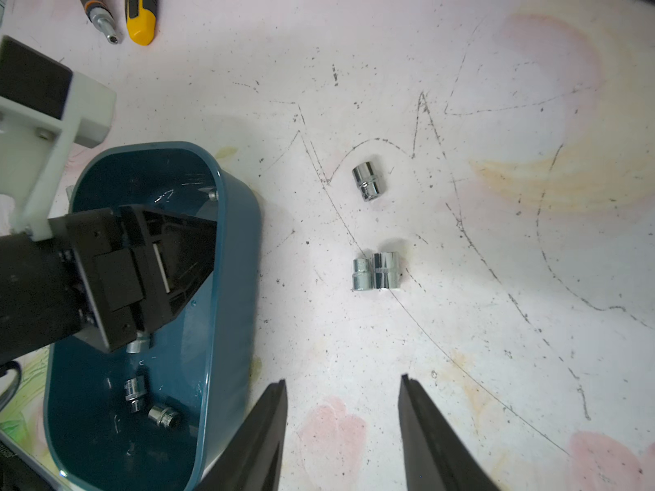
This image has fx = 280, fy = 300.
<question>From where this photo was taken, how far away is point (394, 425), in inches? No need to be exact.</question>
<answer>Somewhere near 8 in.</answer>
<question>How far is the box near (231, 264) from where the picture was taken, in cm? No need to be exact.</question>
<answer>Estimated at 20 cm.</answer>
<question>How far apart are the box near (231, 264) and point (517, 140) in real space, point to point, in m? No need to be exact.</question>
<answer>I'd say 0.22 m.</answer>
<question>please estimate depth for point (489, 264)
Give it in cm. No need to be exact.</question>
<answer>19 cm or so.</answer>
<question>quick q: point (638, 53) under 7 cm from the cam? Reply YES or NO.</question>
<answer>NO</answer>
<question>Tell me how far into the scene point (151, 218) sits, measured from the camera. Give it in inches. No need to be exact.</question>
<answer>Depth: 7 in.</answer>
